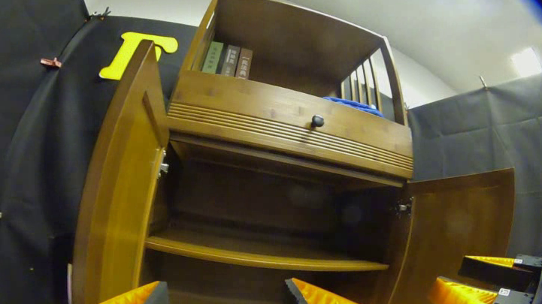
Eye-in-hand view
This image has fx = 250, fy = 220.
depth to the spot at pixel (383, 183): 50.4 centimetres
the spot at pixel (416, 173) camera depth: 110.3 centimetres
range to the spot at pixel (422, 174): 107.4 centimetres
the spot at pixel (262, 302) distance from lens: 67.0 centimetres
